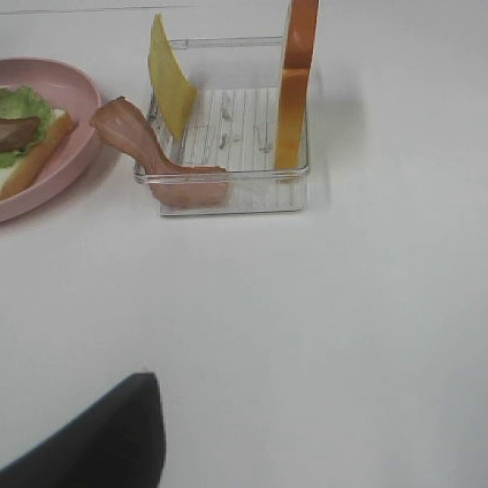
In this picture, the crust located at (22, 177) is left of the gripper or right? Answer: left
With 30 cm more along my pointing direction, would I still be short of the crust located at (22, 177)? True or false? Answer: True.
